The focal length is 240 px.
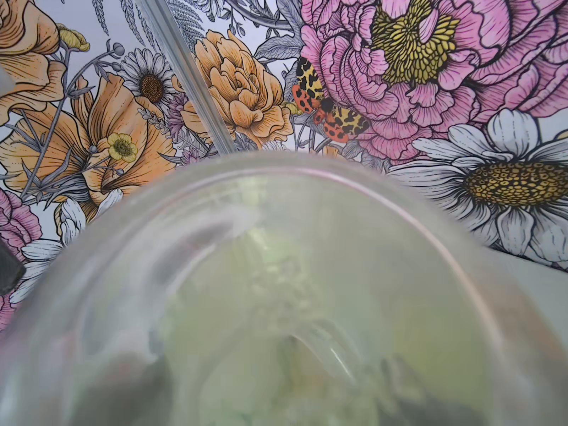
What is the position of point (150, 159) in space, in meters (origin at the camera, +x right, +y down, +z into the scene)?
(-0.316, -0.115, 0.549)

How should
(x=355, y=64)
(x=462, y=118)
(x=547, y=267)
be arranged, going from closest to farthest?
1. (x=462, y=118)
2. (x=355, y=64)
3. (x=547, y=267)

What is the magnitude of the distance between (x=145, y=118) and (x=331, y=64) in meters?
0.409

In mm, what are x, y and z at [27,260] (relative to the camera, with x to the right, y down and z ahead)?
(-482, 83, 419)

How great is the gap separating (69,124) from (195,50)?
288 millimetres

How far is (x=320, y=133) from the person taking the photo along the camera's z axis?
18.91 inches

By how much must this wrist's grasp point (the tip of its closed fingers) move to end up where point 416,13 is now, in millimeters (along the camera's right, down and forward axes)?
(154, -264, 194)

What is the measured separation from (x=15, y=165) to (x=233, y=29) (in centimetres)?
43.6

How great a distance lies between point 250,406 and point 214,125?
0.664 m

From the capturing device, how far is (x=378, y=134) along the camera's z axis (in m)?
0.410

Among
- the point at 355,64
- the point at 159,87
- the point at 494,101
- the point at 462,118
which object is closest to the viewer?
the point at 494,101

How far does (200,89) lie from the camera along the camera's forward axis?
1.917 feet

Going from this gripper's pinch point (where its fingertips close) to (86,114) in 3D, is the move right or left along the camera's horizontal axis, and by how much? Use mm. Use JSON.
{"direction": "left", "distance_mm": 375}

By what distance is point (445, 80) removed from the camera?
0.311 metres

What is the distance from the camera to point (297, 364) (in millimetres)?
147

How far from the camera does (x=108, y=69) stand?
457mm

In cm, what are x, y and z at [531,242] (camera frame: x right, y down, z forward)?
(37.2, 4.3, 37.7)

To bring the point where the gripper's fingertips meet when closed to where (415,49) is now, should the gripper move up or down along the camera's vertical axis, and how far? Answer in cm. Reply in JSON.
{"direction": "up", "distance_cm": 24.0}

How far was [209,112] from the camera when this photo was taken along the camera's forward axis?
2.018 ft

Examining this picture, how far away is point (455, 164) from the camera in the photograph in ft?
1.215

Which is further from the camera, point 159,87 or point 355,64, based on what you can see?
point 159,87

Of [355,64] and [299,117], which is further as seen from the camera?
[299,117]

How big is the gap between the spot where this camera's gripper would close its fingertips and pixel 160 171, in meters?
0.587

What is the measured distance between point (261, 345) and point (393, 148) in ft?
1.223

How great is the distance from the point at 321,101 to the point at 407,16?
0.162 meters

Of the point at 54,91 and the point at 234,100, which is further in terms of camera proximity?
the point at 234,100

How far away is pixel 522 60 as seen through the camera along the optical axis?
0.264m
